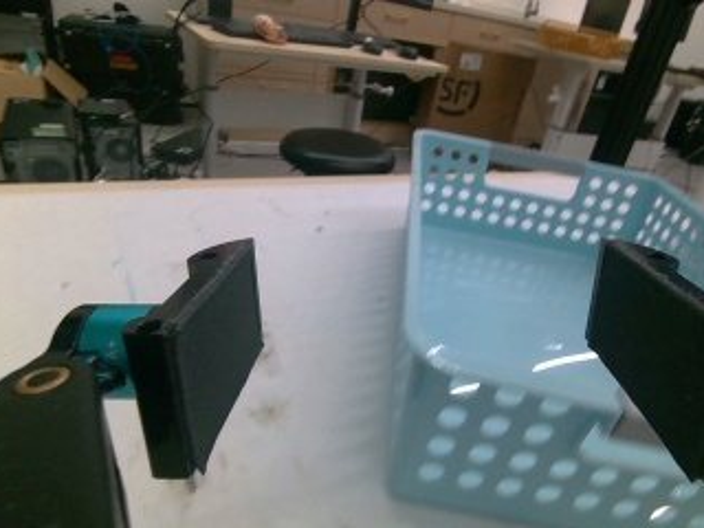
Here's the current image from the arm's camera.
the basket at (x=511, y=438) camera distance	0.160 m
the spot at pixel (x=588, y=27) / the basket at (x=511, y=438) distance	3.302 m
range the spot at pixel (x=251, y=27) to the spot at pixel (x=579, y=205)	1.406 m
